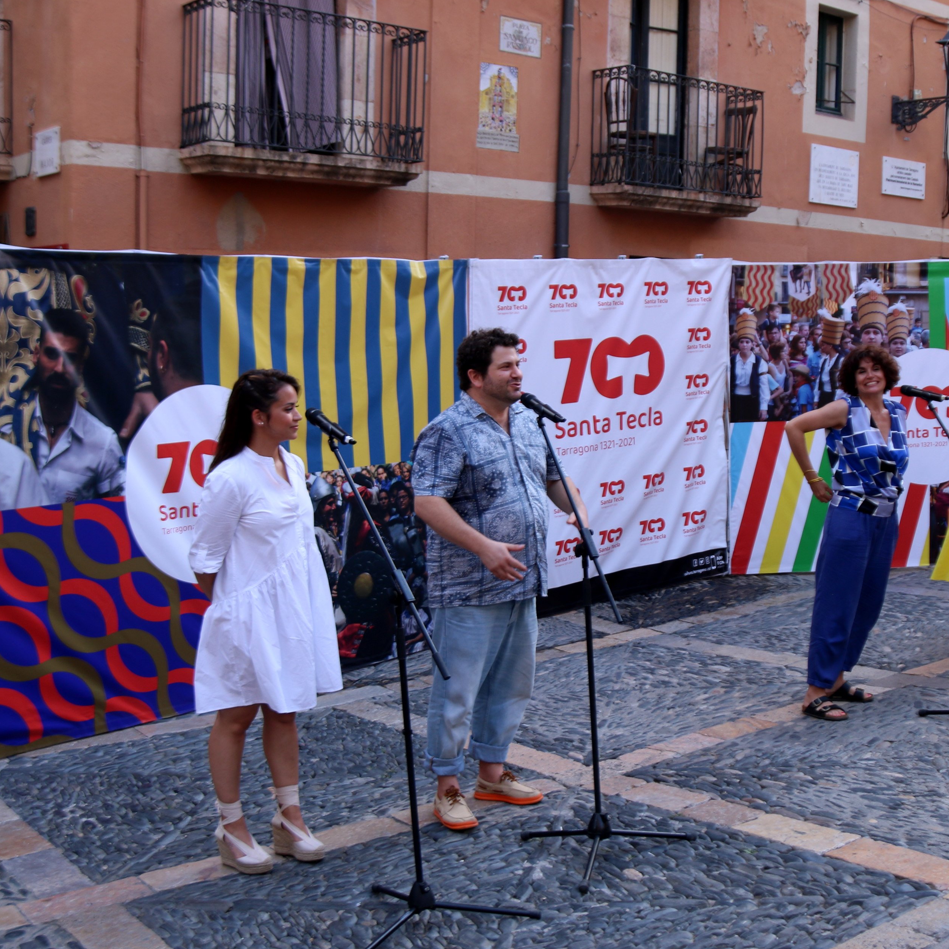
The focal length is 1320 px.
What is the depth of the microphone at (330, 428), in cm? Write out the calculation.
Edge pixels: (306, 409), (350, 445)
Physical span across the line of sight ≈ 16.3 cm
Span in pixels = sqrt((350 - 306)^2 + (445 - 409)^2) = 57 px
Depth = focal length * physical span / span in pixels = 1320 * 16.3 / 57 = 377.5 cm
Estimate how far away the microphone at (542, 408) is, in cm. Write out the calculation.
Edge pixels: (521, 393), (562, 422)
Physical span across the line of sight ≈ 16.2 cm
Span in pixels = sqrt((562 - 521)^2 + (422 - 393)^2) = 50 px
Depth = focal length * physical span / span in pixels = 1320 * 16.2 / 50 = 427.7 cm
